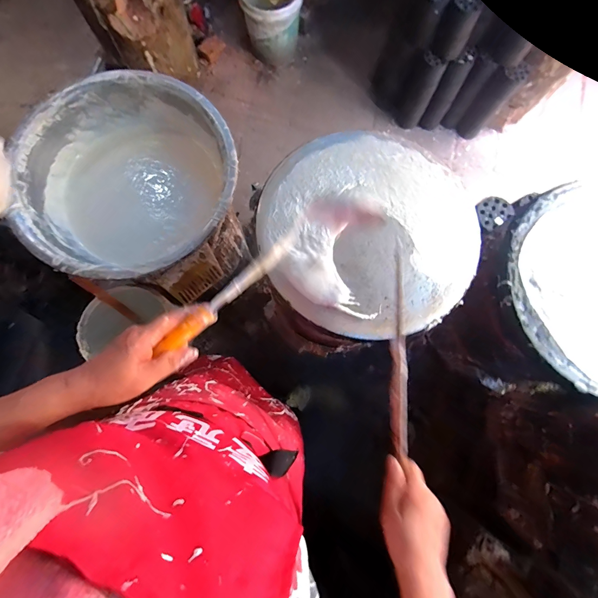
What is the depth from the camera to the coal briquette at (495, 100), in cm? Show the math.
Edge pixels: (522, 62), (457, 134)
Actual size across the line of sight ≈ 40.6 cm
Size in the image = √((522 - 457)² + (134 - 62)²) = 97 px
Focal length ≈ 330 px
Depth = focal length · actual size / size in the image = 330 · 40.6 / 97 = 138.1 cm
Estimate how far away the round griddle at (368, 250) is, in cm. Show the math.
Edge pixels: (255, 234), (480, 234)
Actual size across the line of sight ≈ 37.4 cm
Size in the image = 480 - 255 = 225 px
Depth = focal length · actual size / size in the image = 330 · 37.4 / 225 = 54.9 cm
